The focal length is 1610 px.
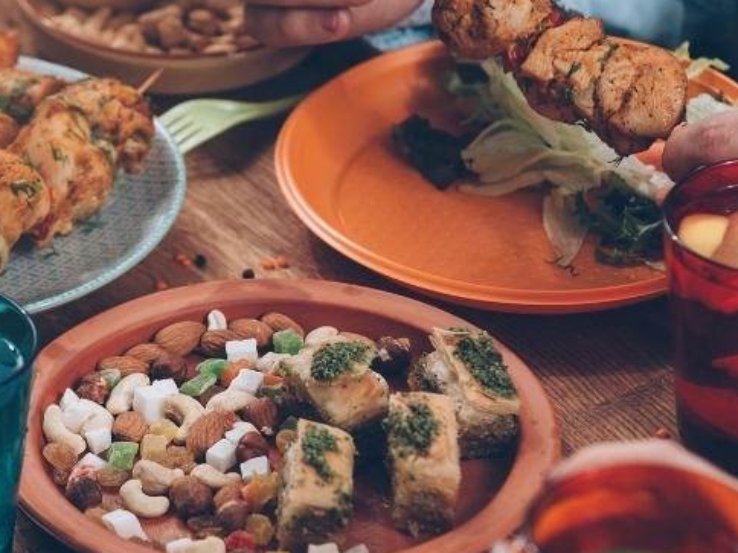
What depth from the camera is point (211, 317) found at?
2255 mm

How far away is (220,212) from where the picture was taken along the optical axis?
104 inches

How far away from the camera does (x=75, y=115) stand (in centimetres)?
256

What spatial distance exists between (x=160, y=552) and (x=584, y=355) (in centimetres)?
77

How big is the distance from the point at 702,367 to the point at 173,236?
0.93 metres

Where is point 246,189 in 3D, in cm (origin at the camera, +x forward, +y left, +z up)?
(270, 21, 15)

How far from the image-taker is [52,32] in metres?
2.87

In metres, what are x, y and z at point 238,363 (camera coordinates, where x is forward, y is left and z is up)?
(2.18, 0.18, -0.12)

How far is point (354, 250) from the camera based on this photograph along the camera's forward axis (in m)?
2.42

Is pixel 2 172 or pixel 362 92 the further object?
pixel 362 92

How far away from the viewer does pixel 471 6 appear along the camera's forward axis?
2.54 metres

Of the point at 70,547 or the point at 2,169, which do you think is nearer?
the point at 70,547

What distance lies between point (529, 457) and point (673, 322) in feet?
0.81

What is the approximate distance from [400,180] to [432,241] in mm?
188

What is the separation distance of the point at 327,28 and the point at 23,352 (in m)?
1.18

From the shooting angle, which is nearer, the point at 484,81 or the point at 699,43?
the point at 484,81

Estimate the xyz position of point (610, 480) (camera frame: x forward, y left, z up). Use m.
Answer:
(1.45, -0.21, -0.18)

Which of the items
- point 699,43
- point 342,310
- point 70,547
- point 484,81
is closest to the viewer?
point 70,547

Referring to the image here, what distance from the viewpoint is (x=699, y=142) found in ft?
7.35

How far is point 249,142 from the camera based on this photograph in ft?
9.26

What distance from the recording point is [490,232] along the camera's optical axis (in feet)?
8.60

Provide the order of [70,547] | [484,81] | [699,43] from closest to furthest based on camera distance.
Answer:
[70,547] < [484,81] < [699,43]

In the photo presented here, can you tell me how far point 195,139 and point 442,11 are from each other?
482mm
